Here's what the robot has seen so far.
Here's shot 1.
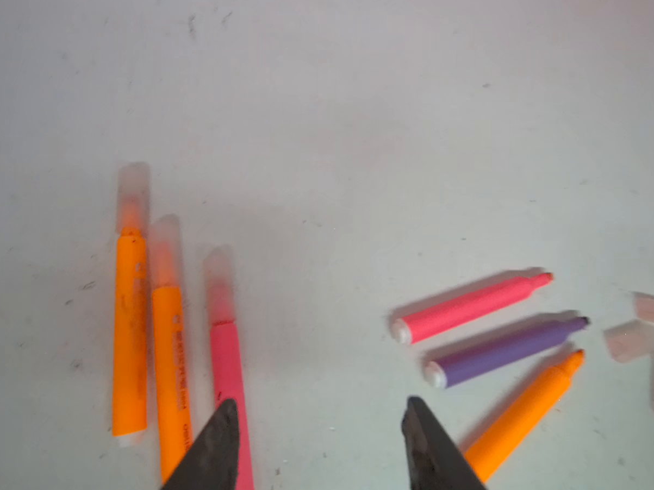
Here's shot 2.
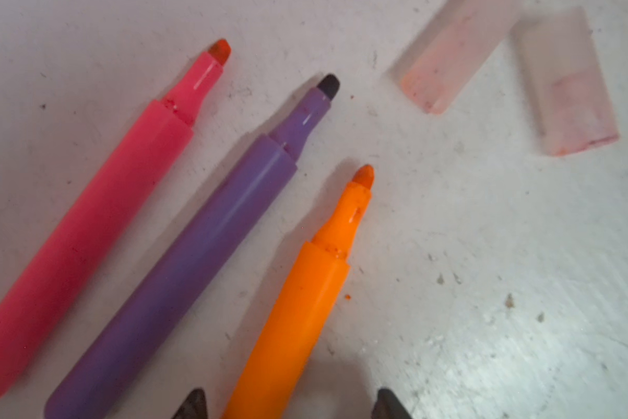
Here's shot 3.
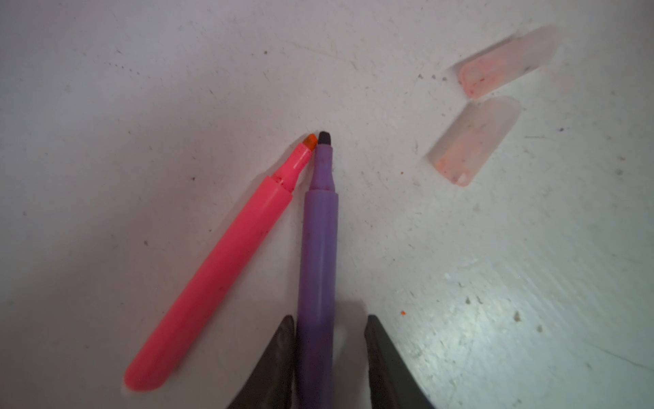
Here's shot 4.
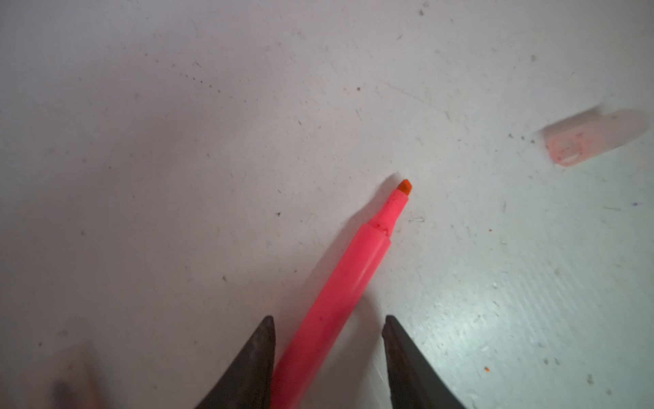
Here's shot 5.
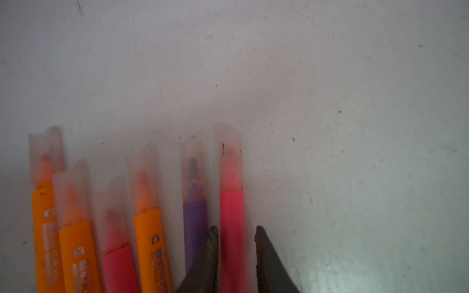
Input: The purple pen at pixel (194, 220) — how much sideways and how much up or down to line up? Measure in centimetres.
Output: Correction is 2.5 centimeters to the left and 0.3 centimeters up.
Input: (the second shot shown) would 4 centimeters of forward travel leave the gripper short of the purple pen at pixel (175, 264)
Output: No
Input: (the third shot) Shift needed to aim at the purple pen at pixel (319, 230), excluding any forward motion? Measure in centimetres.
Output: Shift 0.3 centimeters to the left and 3.7 centimeters up.
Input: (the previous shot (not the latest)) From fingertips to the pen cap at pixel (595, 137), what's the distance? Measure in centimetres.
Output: That's about 15.5 centimeters.
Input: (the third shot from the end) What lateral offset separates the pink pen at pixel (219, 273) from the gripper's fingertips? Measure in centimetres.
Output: Should be 4.5 centimeters to the left.
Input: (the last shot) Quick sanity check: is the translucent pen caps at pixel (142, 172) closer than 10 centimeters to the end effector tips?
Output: Yes
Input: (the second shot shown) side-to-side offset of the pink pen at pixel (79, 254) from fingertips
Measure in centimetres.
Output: Just about 5.9 centimeters to the left.
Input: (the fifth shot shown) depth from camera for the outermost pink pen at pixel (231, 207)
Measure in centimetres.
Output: It's 10.0 centimeters away.
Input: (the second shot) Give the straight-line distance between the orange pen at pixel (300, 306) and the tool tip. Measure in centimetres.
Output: Around 2.8 centimeters, I'd say.
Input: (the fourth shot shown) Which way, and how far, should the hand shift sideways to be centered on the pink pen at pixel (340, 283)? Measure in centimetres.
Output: Roughly 0.5 centimeters to the right for the pink pen at pixel (340, 283).
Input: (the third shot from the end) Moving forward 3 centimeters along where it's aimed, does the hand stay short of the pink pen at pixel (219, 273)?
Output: No
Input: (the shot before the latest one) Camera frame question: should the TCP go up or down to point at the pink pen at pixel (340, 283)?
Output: In the picture, up.
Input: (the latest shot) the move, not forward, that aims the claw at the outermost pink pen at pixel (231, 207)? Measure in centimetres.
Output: 0.2 centimeters to the left and 1.0 centimeters up, then it's aligned.
